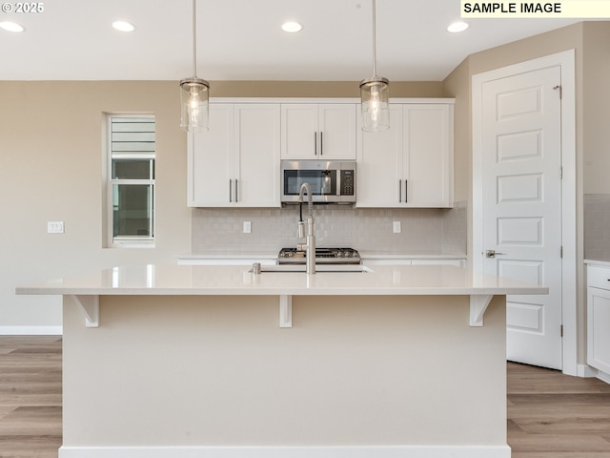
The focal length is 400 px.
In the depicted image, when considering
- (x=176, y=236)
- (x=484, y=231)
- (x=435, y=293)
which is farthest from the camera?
(x=176, y=236)

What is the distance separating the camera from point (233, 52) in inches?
134

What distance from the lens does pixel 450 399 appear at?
182 cm

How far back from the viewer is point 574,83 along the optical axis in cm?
287

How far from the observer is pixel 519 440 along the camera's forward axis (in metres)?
2.04

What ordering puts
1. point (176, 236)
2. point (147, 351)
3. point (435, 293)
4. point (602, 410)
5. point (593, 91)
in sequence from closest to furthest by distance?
point (435, 293), point (147, 351), point (602, 410), point (593, 91), point (176, 236)

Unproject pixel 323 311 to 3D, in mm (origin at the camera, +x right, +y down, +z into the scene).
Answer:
(85, 375, 1830)

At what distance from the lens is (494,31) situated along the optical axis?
3029 millimetres

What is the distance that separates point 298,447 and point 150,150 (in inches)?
134

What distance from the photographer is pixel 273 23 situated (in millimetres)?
2934

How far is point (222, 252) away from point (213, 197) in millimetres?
614

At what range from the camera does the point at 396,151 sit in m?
3.77

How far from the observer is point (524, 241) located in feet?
10.3

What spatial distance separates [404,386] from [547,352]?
1817mm

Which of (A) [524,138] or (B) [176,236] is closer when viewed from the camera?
(A) [524,138]

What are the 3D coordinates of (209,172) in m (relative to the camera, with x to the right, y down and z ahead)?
(-0.89, -0.52, 3.72)

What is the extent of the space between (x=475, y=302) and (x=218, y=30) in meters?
2.60

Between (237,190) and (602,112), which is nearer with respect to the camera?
(602,112)

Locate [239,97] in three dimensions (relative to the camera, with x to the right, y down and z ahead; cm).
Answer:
(-62, -124, 381)

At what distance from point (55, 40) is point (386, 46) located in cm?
263

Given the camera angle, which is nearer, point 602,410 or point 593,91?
point 602,410

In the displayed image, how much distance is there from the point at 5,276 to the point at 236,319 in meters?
3.48

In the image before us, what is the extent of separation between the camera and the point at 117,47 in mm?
3289
